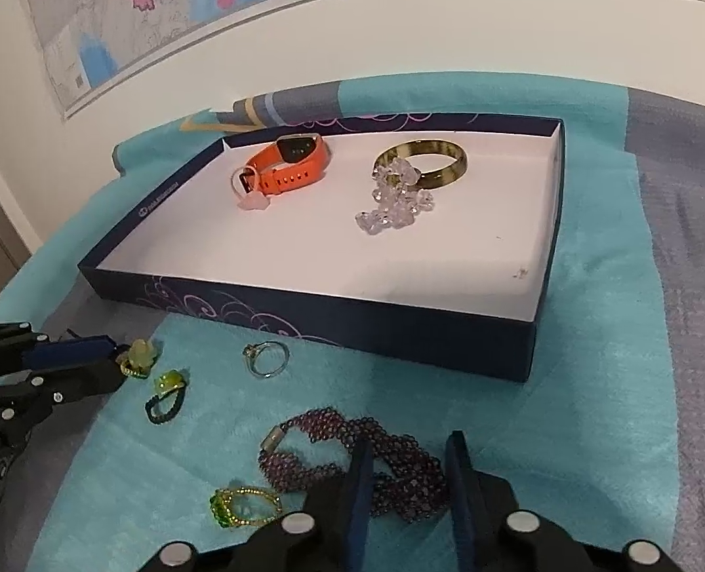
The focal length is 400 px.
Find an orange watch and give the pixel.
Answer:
(290,164)

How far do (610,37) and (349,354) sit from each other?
30.9 centimetres

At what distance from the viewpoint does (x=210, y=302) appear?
0.609ft

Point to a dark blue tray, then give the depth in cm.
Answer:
(338, 322), 15.1 cm

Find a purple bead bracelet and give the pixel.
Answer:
[338, 453]

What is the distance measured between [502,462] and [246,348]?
0.392 ft

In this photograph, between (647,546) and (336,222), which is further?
(336,222)

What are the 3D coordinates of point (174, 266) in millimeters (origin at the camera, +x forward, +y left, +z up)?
(257, 122, 16)

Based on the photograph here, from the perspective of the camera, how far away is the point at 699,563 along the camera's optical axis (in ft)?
0.202

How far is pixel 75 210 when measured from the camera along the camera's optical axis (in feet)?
2.699

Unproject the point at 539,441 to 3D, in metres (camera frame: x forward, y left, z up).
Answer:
(0.112, -0.060, -0.049)

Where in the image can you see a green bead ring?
(244, 507)

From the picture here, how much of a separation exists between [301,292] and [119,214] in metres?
0.366

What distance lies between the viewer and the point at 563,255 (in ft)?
0.567

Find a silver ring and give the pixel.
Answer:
[267, 358]

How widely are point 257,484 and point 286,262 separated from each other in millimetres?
124

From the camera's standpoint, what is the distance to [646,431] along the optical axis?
0.330ft

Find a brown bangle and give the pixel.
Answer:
(423, 160)

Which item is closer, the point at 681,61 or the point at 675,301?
the point at 675,301

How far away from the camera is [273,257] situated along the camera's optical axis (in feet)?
0.746

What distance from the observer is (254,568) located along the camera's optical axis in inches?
2.30

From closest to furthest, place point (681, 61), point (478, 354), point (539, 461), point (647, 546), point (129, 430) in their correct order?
point (647, 546) → point (539, 461) → point (478, 354) → point (129, 430) → point (681, 61)

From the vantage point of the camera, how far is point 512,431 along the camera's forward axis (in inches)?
4.63
